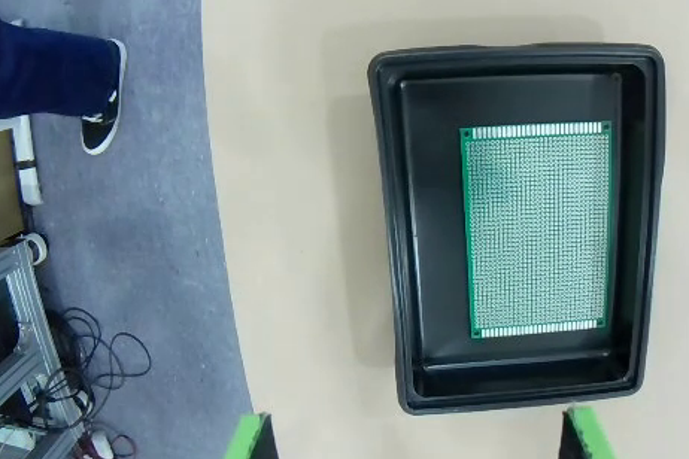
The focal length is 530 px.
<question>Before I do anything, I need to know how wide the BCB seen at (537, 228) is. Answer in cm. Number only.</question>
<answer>8.1</answer>
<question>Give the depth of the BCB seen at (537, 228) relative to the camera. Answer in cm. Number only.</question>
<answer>28.1</answer>
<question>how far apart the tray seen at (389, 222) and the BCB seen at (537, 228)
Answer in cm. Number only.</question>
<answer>8.4</answer>
